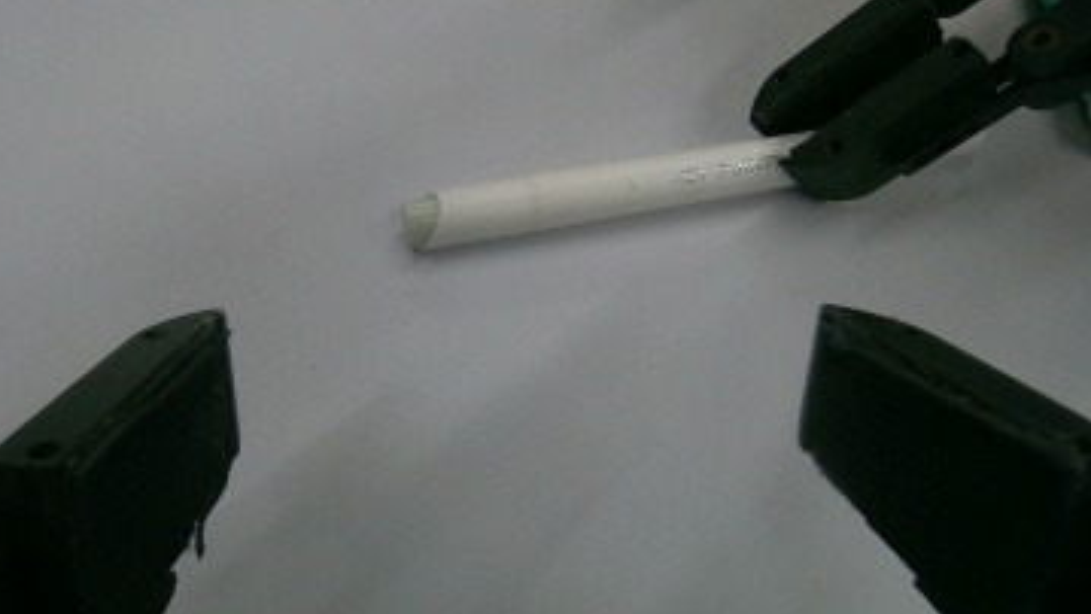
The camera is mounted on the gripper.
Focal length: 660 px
The overall length of the white marker works out to 3.5 in.
The white marker appears at a camera distance of 5.9 in.
A gripper closing on the white marker needs an opening of about 0.5 in.
